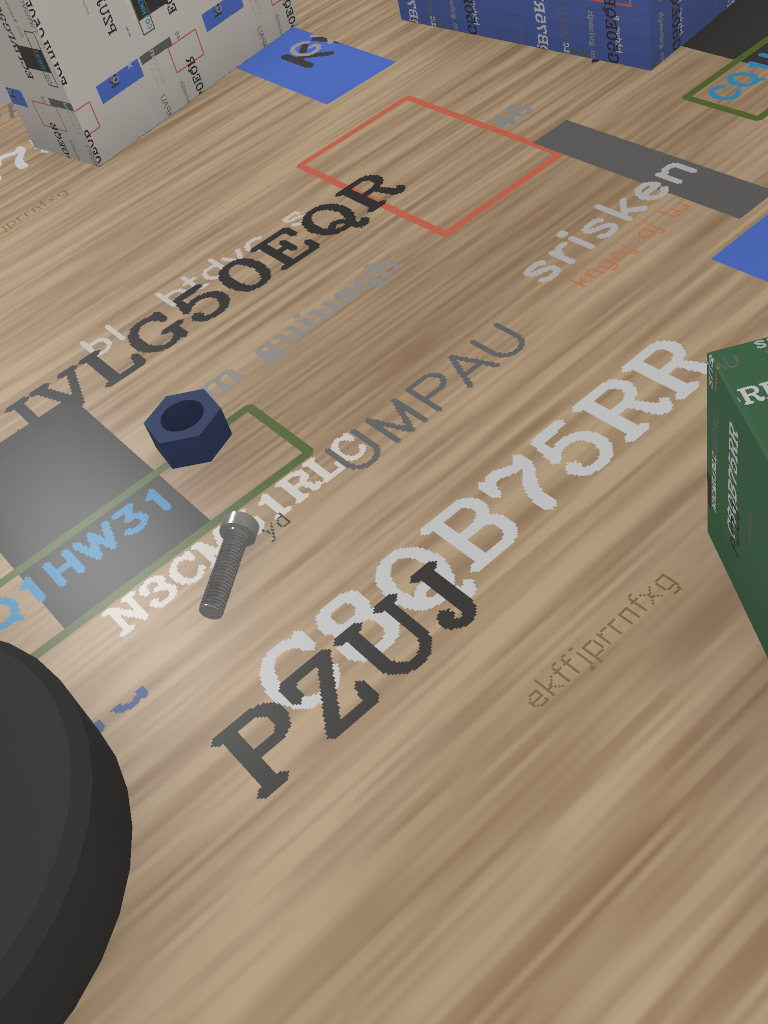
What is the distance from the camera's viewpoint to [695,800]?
0.276m

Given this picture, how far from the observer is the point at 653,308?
0.405 metres

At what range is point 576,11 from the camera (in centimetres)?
52.6

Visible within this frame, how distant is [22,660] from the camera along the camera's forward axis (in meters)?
0.310

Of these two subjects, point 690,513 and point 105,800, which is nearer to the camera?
point 105,800

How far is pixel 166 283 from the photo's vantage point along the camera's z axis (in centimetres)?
48.7

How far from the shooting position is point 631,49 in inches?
20.41

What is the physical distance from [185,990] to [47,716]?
3.10 inches

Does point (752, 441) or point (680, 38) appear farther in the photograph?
point (680, 38)

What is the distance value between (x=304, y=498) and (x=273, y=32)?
0.370 meters

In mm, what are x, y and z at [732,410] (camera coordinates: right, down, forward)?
(86, -25, 271)

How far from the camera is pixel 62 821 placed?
27.1cm

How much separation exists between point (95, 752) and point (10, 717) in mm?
26

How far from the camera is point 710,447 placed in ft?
0.989

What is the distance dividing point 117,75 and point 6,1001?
18.14 inches

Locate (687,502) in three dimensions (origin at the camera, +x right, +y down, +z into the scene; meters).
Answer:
(0.094, -0.003, 0.341)

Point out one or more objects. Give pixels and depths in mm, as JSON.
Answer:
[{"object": "bolt", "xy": [228, 561], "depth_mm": 353}]

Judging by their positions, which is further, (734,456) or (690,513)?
(690,513)
